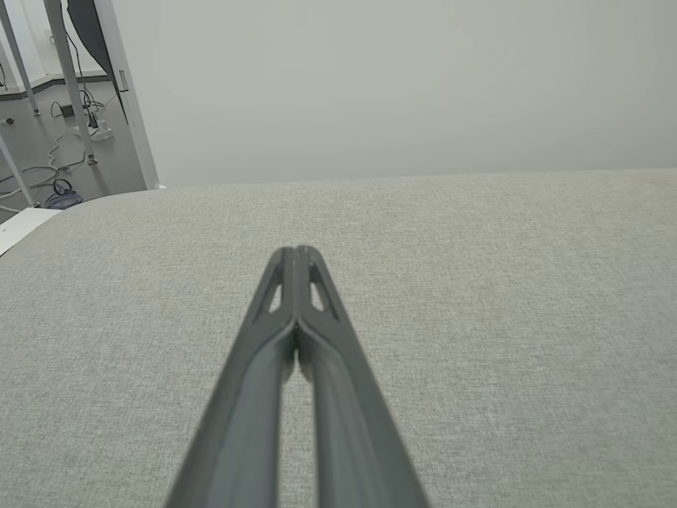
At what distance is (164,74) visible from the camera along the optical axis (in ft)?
2.043

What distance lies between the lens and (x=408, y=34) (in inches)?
23.58

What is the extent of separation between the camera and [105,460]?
0.207m

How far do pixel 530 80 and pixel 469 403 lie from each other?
1.899 feet

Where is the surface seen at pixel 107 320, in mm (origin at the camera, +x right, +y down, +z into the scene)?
(-173, 51, 285)

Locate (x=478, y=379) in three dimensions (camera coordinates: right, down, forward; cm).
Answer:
(7.9, 7.2, 24.9)

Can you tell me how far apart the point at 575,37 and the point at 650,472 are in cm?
60.7

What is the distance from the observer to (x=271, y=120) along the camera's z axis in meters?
0.675

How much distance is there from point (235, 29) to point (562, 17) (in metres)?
0.472

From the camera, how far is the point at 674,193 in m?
0.432

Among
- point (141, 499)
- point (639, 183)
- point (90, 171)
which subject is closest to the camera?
point (141, 499)

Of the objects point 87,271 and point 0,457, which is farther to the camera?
point 87,271

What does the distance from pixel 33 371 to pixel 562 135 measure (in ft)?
2.547

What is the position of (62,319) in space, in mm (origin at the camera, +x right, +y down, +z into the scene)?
(-213, 51, 288)

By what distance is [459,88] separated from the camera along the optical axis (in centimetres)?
65.0

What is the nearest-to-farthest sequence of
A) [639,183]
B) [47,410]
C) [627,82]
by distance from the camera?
[47,410], [639,183], [627,82]

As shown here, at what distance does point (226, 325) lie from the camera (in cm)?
28.1

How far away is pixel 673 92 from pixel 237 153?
0.697 metres

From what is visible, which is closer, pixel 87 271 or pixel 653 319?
pixel 653 319

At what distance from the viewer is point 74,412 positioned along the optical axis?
228 millimetres

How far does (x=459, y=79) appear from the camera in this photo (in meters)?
0.642

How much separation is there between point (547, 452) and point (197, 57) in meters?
0.656
